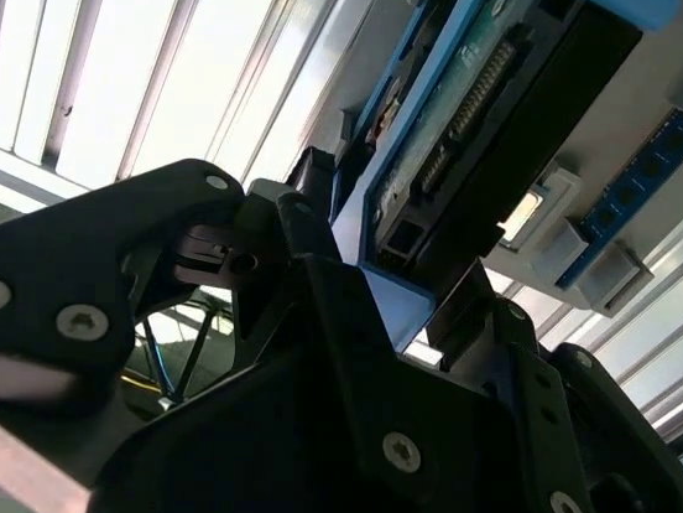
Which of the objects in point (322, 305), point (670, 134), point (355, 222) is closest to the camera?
point (322, 305)

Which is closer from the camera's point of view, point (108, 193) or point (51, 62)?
point (108, 193)

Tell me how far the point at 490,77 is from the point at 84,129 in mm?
242

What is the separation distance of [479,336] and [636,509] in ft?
0.142

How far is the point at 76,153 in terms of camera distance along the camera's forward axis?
0.273 metres

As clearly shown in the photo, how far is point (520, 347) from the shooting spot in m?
0.101

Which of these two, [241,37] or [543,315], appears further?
[543,315]

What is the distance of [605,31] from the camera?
0.285 feet

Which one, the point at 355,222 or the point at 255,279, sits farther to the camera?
the point at 355,222

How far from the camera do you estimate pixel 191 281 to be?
10.0 cm

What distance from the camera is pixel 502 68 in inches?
3.67

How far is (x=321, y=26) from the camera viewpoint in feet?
0.759

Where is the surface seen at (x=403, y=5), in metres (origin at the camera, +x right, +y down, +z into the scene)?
(0.028, -0.112, 0.215)

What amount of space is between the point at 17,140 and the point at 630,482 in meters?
0.312

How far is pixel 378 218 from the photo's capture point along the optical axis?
120 millimetres

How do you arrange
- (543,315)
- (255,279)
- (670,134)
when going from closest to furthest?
(255,279) < (670,134) < (543,315)

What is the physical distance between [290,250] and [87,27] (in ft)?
0.688

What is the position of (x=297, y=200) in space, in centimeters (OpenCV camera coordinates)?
(-1.0, -1.3, 11.7)

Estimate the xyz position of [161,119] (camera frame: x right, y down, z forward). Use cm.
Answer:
(-9.6, -7.3, 26.1)

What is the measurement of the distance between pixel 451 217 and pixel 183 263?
0.056 meters

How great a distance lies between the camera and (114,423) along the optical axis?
6.6 cm

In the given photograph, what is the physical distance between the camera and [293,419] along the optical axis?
71mm

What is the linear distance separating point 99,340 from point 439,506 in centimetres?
5.1
